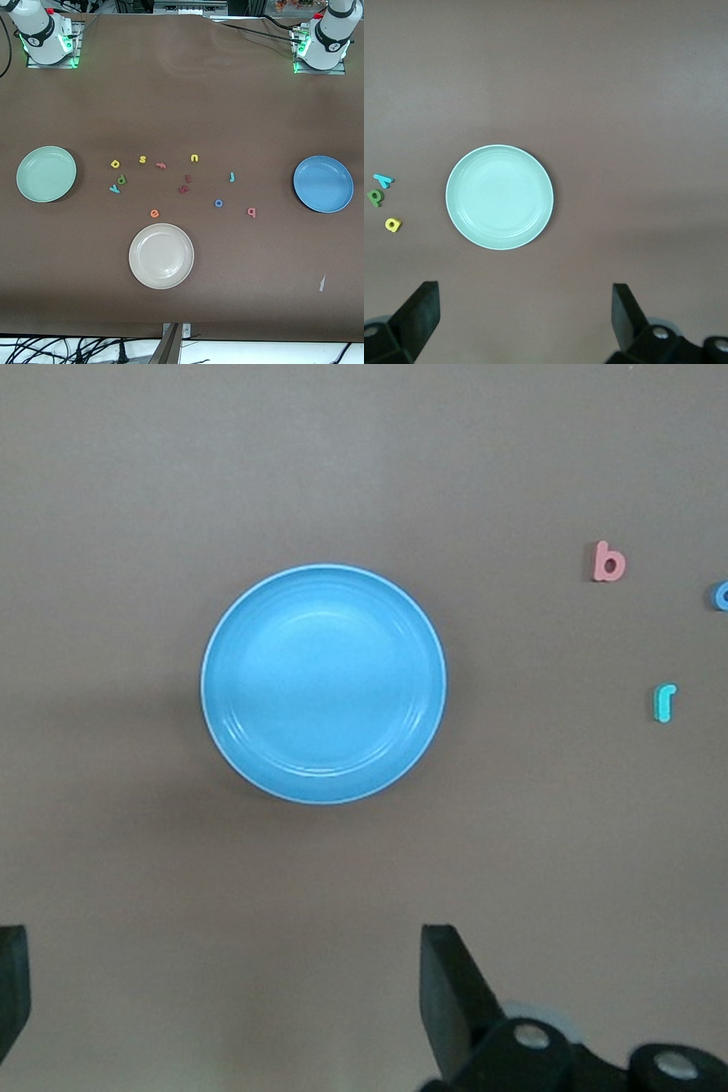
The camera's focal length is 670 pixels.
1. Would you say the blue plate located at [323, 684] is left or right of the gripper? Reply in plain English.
Right, I think.
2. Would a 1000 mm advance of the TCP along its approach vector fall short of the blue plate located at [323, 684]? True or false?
False.
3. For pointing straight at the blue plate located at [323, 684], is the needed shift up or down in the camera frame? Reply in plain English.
It's up.
